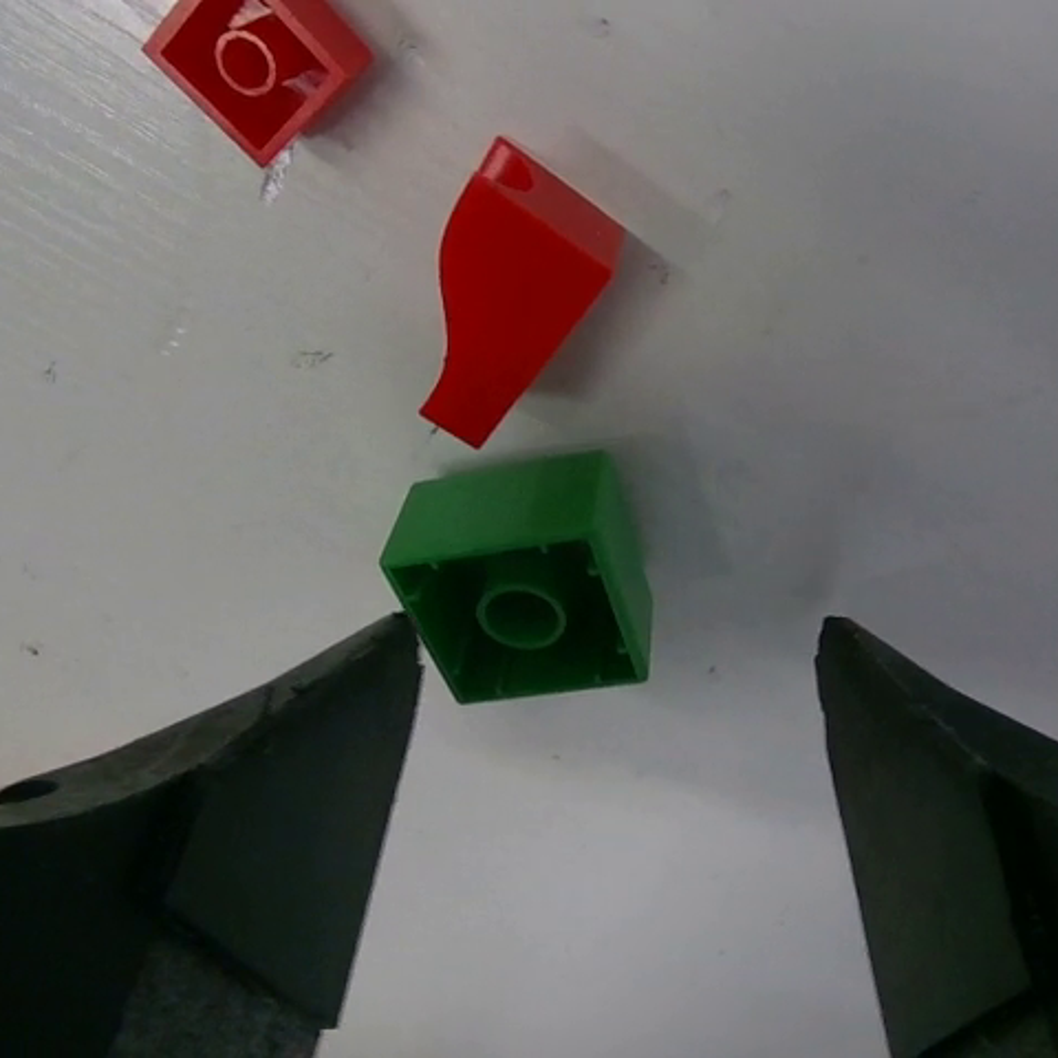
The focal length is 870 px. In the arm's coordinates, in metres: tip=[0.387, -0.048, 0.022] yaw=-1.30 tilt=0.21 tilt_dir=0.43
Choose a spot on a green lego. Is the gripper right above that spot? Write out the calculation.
Green lego: at (512, 563)
Where the gripper would land: (614, 631)
Error right in the picture ≈ -0.014 m
Error up in the picture ≈ 0.026 m
Picture right, in the arm's axes = (cos(yaw), sin(yaw)) = (cos(-1.30), sin(-1.30)) = (0.267, -0.964)
Picture up, in the arm's axes = (-sin(yaw), cos(yaw)) = (0.964, 0.267)
Move = error right × picture right + error up × picture up = -0.014 × (0.267, -0.964) + 0.026 × (0.964, 0.267) = (0.021, 0.020) m
New position = tip + move = (0.387, -0.048) + (0.021, 0.020) = (0.408, -0.028) m
Length of the move = √(0.021² + 0.020²) = 0.029 m
Lined up (within 0.02 m)? 0.029 ≥ 0.02, so no
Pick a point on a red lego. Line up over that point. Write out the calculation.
Red lego: at (527, 243)
Where the gripper would land: (614, 631)
Error right in the picture ≈ -0.007 m
Error up in the picture ≈ 0.071 m
Picture right, in the arm's axes = (cos(yaw), sin(yaw)) = (cos(-1.30), sin(-1.30)) = (0.267, -0.964)
Picture up, in the arm's axes = (-sin(yaw), cos(yaw)) = (0.964, 0.267)
Move = error right × picture right + error up × picture up = -0.007 × (0.267, -0.964) + 0.071 × (0.964, 0.267) = (0.067, 0.026) m
New position = tip + move = (0.387, -0.048) + (0.067, 0.026) = (0.454, -0.022) m
Length of the move = √(0.067² + 0.026²) = 0.072 m
Already lined up (within 0.02 m)? 0.072 ≥ 0.02, so no
